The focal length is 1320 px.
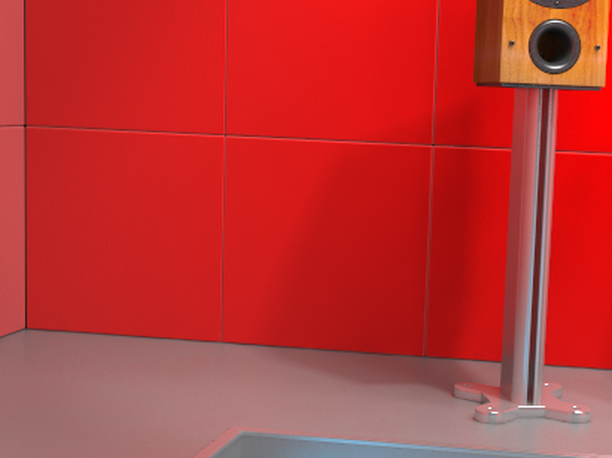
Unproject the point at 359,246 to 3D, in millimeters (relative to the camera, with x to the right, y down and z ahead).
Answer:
(127, 41, 3118)

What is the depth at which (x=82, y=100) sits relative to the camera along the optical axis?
10.7 ft

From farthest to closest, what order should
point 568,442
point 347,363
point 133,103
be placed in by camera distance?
point 133,103 → point 347,363 → point 568,442

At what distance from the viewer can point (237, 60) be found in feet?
10.3

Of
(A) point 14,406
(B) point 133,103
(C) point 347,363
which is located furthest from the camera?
(B) point 133,103

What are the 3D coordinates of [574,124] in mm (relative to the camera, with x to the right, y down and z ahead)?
(608, -239, 2966)

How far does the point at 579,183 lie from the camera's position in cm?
297

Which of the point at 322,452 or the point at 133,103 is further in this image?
the point at 133,103

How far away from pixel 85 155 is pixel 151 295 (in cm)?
37

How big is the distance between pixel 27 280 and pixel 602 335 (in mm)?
1410

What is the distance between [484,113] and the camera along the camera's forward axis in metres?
3.02

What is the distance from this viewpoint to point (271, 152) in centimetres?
315

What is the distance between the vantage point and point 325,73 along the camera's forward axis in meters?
3.10

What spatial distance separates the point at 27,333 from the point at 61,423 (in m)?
0.89

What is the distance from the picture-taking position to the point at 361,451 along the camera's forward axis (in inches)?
92.1

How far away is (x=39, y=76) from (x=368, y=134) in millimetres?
816

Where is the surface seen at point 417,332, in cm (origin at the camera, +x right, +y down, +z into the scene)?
(26, 24, 310)

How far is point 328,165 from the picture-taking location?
312cm

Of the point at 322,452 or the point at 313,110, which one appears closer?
the point at 322,452

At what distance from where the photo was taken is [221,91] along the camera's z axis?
3.17 m

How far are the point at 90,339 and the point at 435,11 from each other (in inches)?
44.6

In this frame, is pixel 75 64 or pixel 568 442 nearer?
pixel 568 442

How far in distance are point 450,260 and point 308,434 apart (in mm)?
831
